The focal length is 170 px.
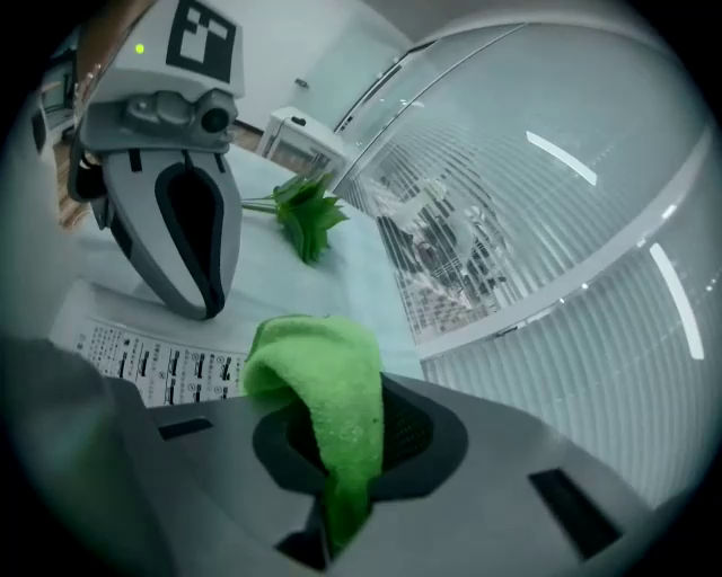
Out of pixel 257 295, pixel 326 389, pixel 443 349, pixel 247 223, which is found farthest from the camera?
pixel 443 349

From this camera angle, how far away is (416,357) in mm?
343

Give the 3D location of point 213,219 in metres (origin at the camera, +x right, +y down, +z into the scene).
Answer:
(-0.094, -0.044, 0.082)

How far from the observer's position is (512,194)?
0.899ft

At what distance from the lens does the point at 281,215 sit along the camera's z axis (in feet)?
0.833

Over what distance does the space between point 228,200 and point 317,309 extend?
0.182m

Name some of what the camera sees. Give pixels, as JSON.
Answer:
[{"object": "cloth", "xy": [320, 361]}]

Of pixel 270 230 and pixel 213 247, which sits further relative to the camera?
pixel 270 230

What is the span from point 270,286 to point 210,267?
0.141m

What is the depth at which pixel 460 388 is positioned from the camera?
28.8 centimetres

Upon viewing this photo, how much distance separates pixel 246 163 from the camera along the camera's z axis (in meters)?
0.291

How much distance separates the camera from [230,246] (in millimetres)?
94

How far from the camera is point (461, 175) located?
1.277 feet

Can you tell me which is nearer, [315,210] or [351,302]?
[315,210]

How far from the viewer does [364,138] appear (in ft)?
2.969

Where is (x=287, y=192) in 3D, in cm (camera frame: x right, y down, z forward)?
(-12.3, -15.5, 23.8)

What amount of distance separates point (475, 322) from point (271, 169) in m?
0.568
